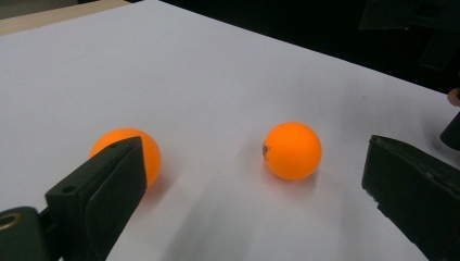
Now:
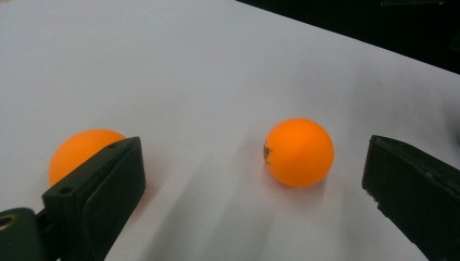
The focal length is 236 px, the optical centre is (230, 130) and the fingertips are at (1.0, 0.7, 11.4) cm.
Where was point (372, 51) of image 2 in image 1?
[357, 70]
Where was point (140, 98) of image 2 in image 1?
[159, 105]
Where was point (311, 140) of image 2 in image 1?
[303, 140]
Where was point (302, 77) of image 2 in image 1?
[296, 91]
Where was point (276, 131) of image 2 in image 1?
[273, 132]
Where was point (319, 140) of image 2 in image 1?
[310, 140]
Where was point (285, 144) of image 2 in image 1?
[281, 142]
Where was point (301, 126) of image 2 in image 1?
[294, 128]
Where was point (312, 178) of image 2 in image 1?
[304, 173]
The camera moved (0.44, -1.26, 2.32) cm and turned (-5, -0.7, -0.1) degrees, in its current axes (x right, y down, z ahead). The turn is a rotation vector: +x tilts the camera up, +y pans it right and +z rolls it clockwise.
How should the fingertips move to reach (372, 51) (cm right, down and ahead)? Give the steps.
Same point in image 1: (357, 70)
Lens distortion: small
Corrected for the turn = (357, 70) rotated by (5, 0.7, 0.1) degrees = (364, 47)
Parallax in x = 364 - 372 = -8 px, too small to triangulate
Depth by eye ≈ 28.6 cm
Right of the camera ≈ 17.4 cm
Down from the camera ≈ -9.7 cm
From the fingertips = (right, down, depth) - fingertips = (17.4, -9.7, 28.6) - (1.0, 0.7, 11.4) = (16.4, -10.4, 17.2) cm
Between the fingers? no
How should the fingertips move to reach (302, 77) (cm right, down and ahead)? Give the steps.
Same point in image 1: (296, 91)
Lens distortion: small
Corrected for the turn = (296, 91) rotated by (5, 0.7, 0.1) degrees = (300, 69)
Parallax in y = 69 - 77 = -8 px, too small to triangulate
Depth by eye ≈ 23.0 cm
Right of the camera = (x - centre x) · depth / focal length = (302 - 230) · 23.0 / 236 = 7.0 cm
Down from the camera = (y - centre y) · depth / focal length = (77 - 130) · 23.0 / 236 = -5.2 cm
From the fingertips = (right, down, depth) - fingertips = (7.0, -5.2, 23.0) - (1.0, 0.7, 11.4) = (6.0, -5.9, 11.6) cm
Between the fingers? no
